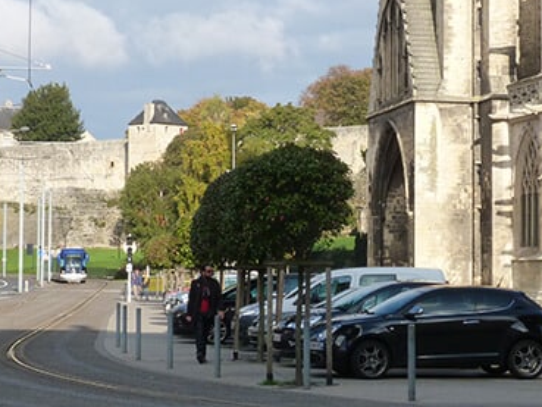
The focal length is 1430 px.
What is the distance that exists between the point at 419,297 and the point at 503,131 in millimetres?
30574

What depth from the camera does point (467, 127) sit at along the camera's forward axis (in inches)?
2117

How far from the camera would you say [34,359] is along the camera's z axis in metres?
26.5

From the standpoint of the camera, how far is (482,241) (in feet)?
173

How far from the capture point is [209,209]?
28149 millimetres

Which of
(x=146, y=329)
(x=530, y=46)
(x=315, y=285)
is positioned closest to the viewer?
(x=315, y=285)

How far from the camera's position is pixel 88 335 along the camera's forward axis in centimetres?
3628

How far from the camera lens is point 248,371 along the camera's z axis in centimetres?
2420

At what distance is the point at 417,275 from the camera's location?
103ft

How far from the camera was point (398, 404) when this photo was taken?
1749cm

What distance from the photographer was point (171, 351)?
24.7 metres

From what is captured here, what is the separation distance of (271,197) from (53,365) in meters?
5.91

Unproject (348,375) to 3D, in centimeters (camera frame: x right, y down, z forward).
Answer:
(122, 268, 2231)

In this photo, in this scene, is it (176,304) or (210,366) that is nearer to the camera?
(210,366)

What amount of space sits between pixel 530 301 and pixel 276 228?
4.06 m

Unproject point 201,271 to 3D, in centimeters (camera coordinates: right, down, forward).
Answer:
(-129, 126, 2685)

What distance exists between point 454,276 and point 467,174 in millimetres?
3933

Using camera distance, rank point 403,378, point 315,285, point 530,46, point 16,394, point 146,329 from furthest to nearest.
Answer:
1. point 530,46
2. point 146,329
3. point 315,285
4. point 403,378
5. point 16,394

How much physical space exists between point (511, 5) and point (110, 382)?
35.3 meters

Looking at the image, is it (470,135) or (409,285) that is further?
(470,135)

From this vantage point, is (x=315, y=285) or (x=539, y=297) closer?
(x=315, y=285)

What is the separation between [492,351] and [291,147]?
14.3 ft

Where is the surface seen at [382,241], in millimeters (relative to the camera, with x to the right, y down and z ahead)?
(4620, 1580, 59062)
